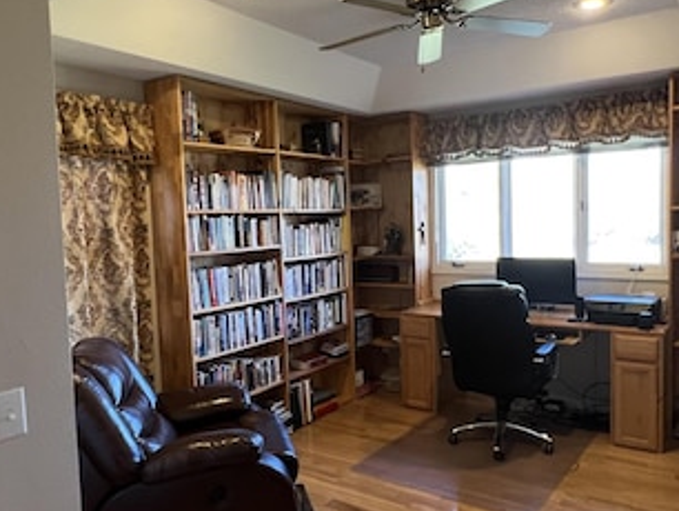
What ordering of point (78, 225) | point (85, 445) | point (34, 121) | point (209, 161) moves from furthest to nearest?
point (209, 161) > point (78, 225) > point (85, 445) > point (34, 121)

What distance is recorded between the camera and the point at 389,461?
3407mm

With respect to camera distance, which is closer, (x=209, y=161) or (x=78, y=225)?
(x=78, y=225)

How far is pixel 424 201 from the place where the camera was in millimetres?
4641

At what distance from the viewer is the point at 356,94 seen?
4216mm

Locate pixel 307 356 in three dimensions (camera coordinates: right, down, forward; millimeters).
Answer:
(-234, 773, 4416)

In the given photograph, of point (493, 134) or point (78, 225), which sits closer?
point (78, 225)

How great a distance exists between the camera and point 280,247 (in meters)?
3.96

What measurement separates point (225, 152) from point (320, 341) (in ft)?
5.63

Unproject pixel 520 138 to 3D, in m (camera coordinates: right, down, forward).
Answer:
(1.33, -0.85, 4.12)

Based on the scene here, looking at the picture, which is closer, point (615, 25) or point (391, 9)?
point (391, 9)

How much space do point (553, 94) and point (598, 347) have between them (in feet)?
5.94

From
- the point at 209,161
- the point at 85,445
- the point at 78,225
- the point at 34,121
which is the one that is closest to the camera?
the point at 34,121

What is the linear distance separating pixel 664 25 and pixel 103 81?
3166 millimetres

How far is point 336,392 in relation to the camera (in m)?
4.56

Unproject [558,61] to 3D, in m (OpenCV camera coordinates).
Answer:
(1.38, -1.22, 3.54)

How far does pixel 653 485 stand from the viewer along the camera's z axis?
2.94 meters

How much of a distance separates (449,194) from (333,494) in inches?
103

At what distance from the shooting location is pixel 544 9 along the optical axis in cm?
309

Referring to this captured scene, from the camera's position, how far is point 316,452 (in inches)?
142

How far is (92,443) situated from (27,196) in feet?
3.96

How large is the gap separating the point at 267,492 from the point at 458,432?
1.64 m

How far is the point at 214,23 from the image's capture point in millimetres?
3074
